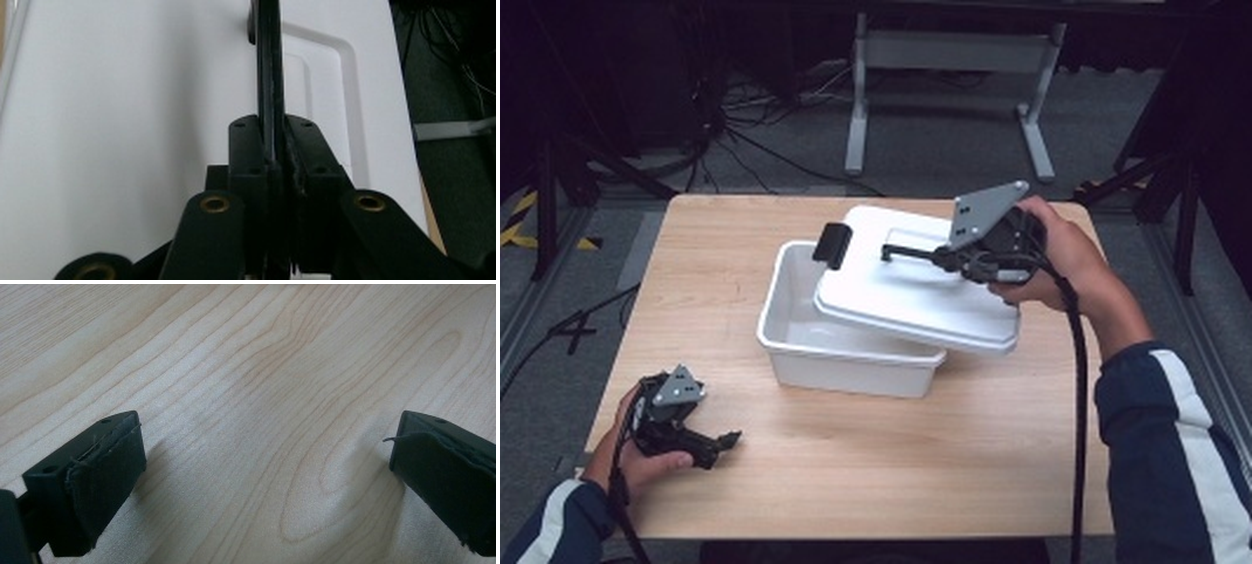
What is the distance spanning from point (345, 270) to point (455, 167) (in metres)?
1.649

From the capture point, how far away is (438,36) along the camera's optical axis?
1708mm

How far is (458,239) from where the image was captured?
1.408 m

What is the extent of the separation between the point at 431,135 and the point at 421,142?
0.229 feet

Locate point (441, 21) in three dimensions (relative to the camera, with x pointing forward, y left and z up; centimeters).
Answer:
(174.9, -94.2, 58.2)

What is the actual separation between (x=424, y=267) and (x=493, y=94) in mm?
2056

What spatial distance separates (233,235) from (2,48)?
310 millimetres

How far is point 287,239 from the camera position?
8.9cm

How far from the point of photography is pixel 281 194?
0.304ft

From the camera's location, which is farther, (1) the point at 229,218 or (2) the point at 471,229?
(2) the point at 471,229

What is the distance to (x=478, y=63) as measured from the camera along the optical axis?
1775 mm

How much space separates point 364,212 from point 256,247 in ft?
0.083

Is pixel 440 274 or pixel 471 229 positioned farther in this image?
pixel 471 229

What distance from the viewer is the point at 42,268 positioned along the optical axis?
149 millimetres

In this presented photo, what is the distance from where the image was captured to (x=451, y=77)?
5.480 ft

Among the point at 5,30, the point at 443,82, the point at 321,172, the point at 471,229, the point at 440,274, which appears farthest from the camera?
the point at 443,82

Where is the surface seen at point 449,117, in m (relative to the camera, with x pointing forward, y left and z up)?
(1.591, -0.880, 0.099)

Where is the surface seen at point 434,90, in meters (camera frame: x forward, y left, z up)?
(1.591, -0.818, 0.217)

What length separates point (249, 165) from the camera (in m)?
0.084

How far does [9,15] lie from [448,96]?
1.726 meters

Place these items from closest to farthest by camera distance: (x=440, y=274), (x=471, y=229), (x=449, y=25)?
(x=440, y=274), (x=471, y=229), (x=449, y=25)

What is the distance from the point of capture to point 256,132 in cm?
10.4

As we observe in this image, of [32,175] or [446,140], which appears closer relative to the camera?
[32,175]
